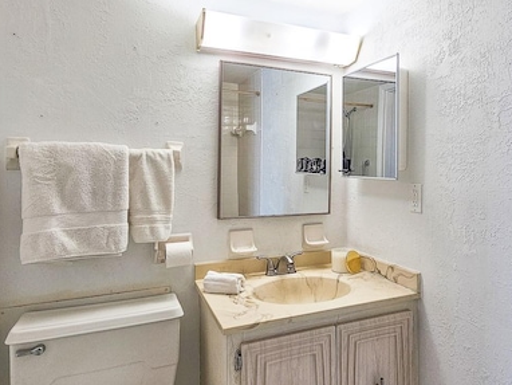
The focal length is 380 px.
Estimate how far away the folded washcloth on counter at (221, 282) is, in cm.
156.2
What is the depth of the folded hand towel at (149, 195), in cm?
154.2
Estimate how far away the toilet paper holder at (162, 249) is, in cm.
161.4
